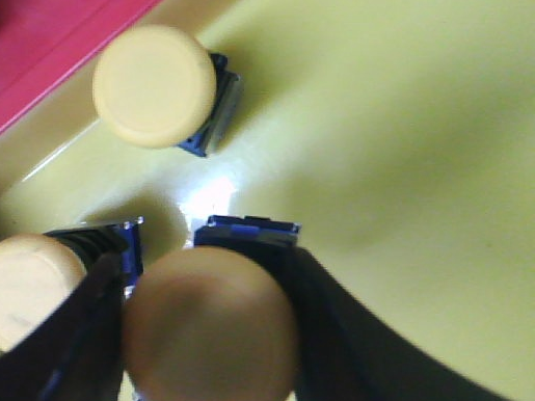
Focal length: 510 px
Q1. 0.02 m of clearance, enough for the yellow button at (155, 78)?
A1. No.

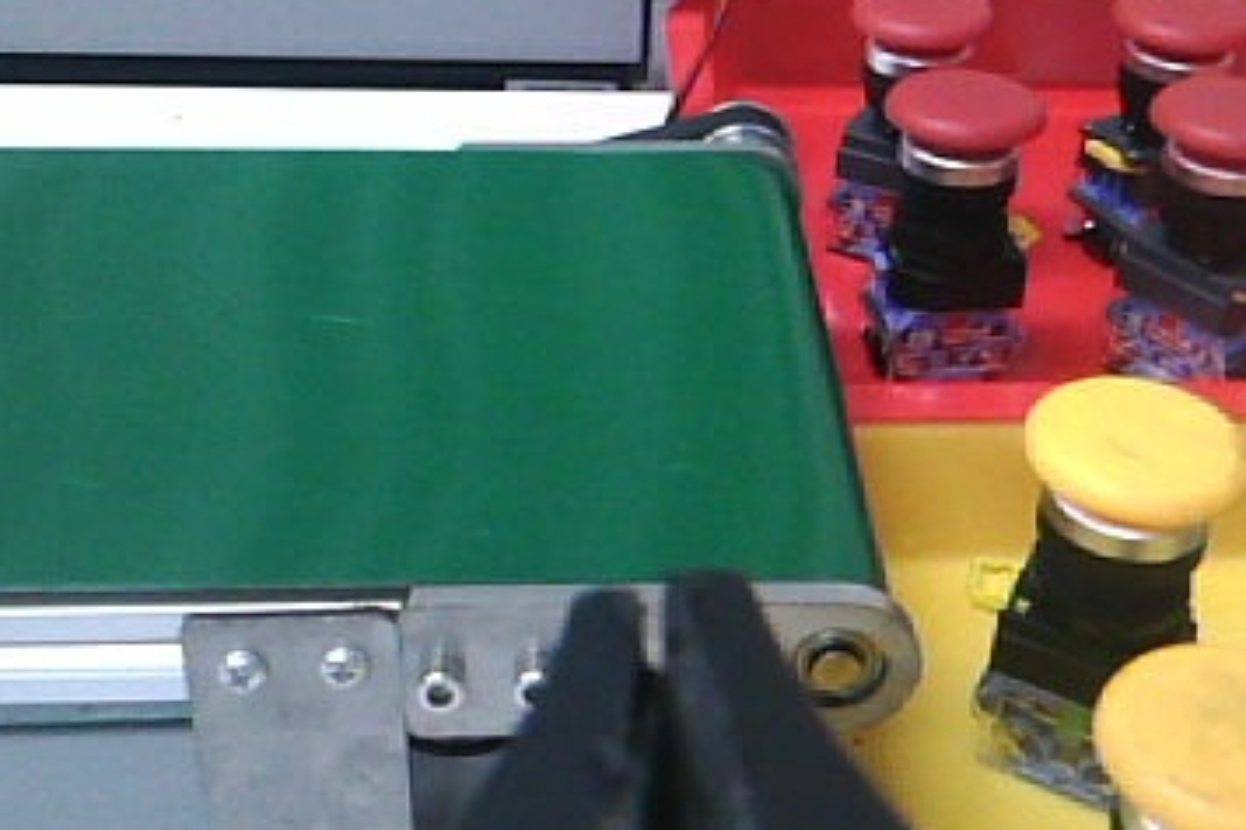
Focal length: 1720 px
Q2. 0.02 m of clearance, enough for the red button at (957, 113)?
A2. No.

